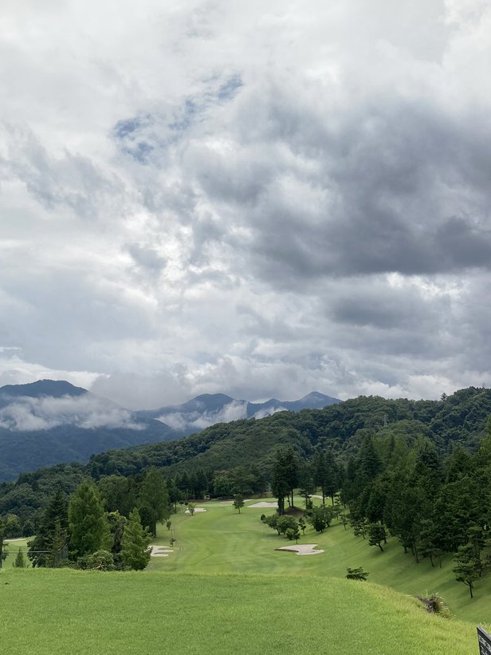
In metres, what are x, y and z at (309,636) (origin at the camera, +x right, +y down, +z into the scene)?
(1.74, 8.45, 15.17)

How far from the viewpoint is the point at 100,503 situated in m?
60.5

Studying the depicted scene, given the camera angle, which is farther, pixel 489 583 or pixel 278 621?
pixel 489 583

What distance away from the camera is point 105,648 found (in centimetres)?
1421

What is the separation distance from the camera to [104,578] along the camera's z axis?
75.2 feet

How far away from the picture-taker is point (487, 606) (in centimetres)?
3931

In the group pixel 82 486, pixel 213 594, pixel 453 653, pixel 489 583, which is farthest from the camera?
pixel 82 486

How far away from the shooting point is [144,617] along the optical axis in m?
17.1

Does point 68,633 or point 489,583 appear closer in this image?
point 68,633

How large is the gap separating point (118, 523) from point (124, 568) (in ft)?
67.8

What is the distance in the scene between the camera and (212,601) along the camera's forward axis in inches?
748

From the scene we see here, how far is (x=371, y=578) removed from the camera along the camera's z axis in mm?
56250

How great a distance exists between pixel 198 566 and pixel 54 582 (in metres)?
46.1

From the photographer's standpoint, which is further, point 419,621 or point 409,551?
point 409,551

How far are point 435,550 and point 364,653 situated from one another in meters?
44.6

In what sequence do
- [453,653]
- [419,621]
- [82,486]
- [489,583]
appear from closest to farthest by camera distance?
[453,653], [419,621], [489,583], [82,486]

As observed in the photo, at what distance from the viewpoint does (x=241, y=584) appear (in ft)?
70.8

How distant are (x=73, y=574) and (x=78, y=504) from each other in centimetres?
3658

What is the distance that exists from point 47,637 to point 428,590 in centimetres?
3977

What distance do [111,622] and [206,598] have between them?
3.92 metres

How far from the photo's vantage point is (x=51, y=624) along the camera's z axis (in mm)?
16194

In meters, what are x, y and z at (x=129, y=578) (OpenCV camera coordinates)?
(-4.76, 10.37, 22.66)

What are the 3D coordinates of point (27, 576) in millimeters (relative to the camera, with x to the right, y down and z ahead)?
(-9463, 10867, 23784)
